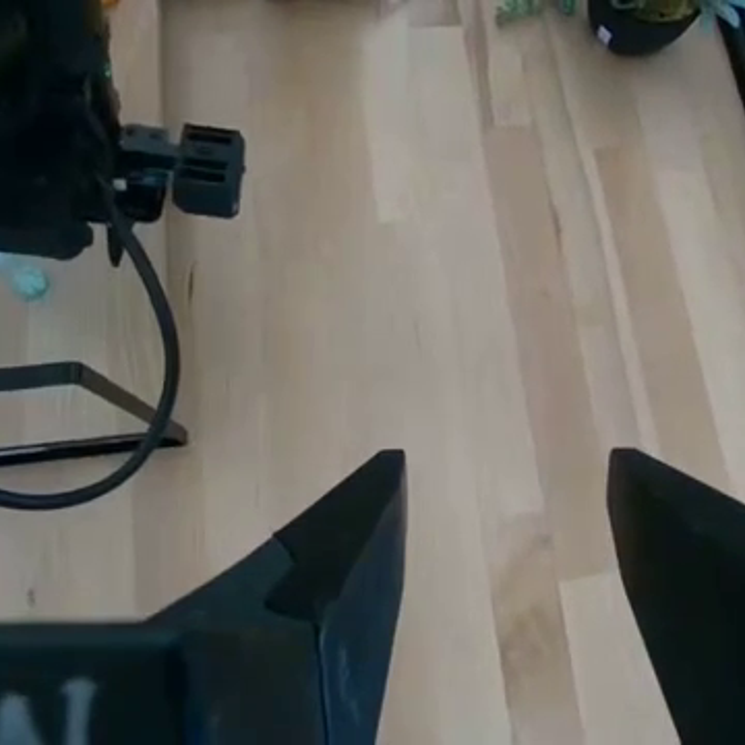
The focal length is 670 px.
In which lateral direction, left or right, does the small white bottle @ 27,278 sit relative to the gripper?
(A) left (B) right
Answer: A
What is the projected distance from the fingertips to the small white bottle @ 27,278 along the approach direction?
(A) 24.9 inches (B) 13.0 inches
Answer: B
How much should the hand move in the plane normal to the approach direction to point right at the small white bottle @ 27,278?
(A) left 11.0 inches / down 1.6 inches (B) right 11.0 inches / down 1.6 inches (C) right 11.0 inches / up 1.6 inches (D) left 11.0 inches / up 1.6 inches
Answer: A
